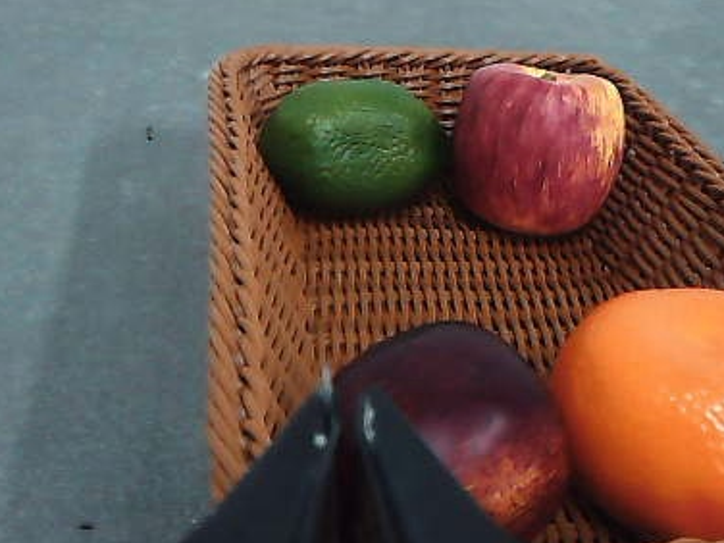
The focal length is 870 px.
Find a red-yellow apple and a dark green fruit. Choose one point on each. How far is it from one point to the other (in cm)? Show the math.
Red-yellow apple: pixel (542, 145), depth ≈ 34.4 cm
Dark green fruit: pixel (351, 145), depth ≈ 35.5 cm
Gap in the image plane ≈ 7.5 cm
Depth gap = 35.5 - 34.4 = 1.1 cm
Distance = sqrt(gap in the image plane^2 + depth gap^2) = sqrt(7.5^2 + 1.1^2) = 7.6 cm
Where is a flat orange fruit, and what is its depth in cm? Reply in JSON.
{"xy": [701, 413], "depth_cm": 21.7}
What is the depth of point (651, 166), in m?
0.368
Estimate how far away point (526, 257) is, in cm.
37.1
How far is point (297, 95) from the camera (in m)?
0.370
